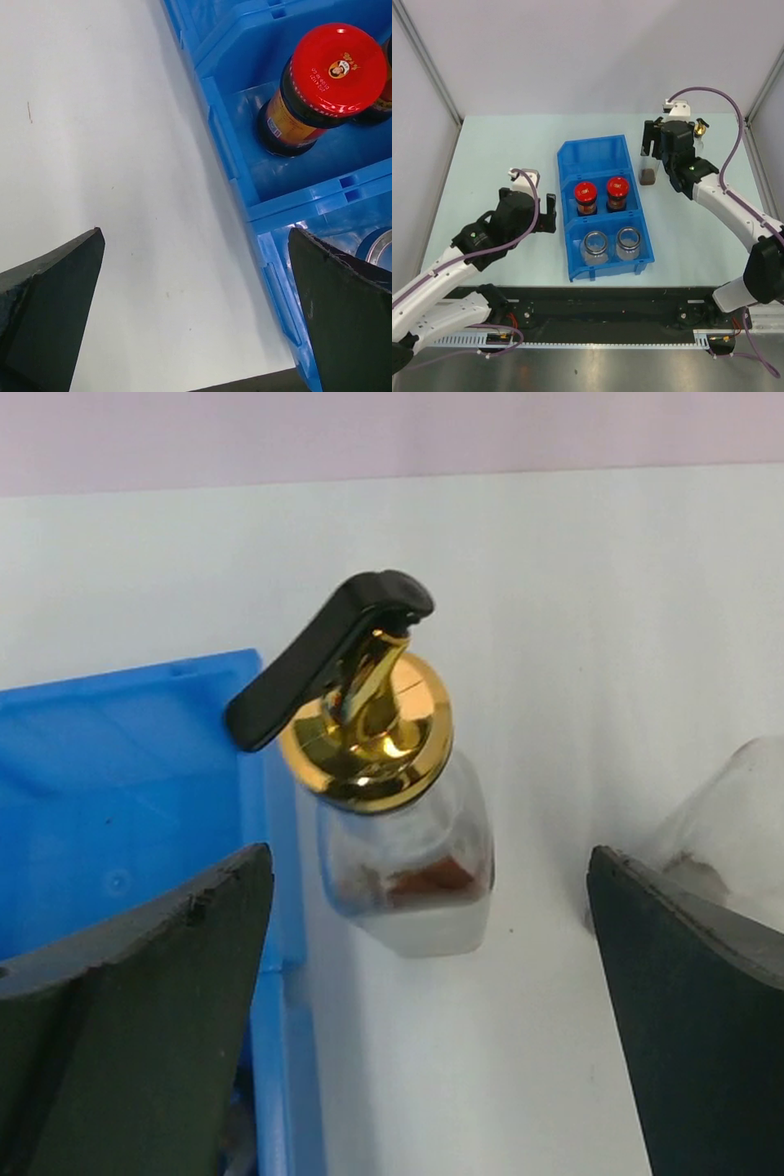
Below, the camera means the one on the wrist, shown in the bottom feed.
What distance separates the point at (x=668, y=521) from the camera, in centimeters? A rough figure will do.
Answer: around 43 centimeters
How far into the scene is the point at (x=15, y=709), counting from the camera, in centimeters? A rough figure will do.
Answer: around 32 centimeters
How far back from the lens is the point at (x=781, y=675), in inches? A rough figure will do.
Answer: around 15 inches
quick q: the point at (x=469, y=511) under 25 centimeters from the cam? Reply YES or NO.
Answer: NO
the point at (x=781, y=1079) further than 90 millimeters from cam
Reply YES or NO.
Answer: NO
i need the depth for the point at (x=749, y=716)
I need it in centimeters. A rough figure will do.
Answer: around 38 centimeters
